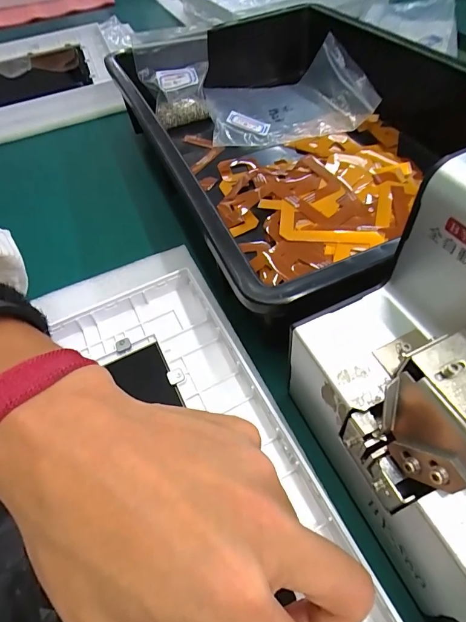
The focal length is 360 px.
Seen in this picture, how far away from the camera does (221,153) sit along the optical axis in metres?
0.406

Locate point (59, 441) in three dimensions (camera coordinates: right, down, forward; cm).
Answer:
(-6.1, 4.6, 12.6)

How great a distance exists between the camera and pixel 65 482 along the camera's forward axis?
11.9cm

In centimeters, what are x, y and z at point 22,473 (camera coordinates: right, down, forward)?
(-7.1, 5.5, 12.0)

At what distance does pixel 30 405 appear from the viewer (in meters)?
0.131

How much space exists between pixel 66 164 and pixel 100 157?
0.051 meters

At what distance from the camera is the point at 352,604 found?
0.406 ft

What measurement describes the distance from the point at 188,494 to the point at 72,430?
0.157 ft

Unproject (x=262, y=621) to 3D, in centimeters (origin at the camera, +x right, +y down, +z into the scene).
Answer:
(0.9, 9.2, 10.6)

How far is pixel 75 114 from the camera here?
1.642 feet

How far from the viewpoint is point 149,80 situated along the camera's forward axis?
0.450 m

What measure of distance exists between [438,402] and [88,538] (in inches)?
4.92

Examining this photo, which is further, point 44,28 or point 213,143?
point 44,28

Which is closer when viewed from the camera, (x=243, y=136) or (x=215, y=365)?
(x=215, y=365)

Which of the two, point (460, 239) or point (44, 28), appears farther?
point (44, 28)

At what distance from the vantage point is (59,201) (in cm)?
54.9

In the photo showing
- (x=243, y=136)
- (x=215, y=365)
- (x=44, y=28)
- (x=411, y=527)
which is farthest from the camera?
(x=44, y=28)

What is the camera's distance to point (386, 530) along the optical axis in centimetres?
16.4

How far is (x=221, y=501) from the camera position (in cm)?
12.2

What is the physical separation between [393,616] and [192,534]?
105 millimetres

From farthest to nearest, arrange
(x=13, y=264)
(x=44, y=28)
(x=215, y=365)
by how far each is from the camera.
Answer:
(x=44, y=28), (x=215, y=365), (x=13, y=264)

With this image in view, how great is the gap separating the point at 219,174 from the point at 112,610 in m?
0.363
